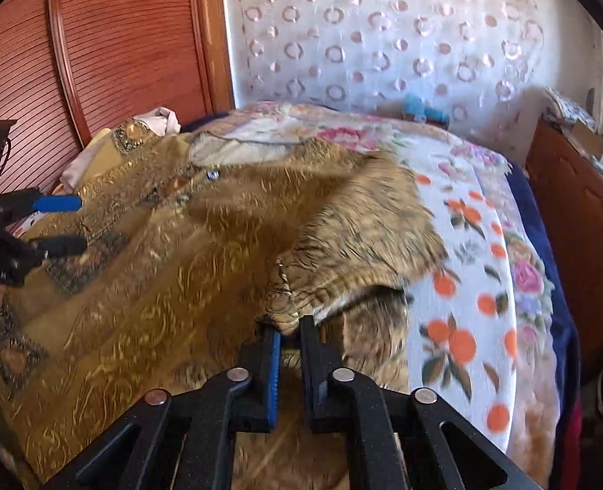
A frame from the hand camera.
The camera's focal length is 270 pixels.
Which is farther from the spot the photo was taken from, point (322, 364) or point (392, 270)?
point (392, 270)
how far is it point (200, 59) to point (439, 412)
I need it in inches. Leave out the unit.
62.0
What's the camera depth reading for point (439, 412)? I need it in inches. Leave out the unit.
2.0
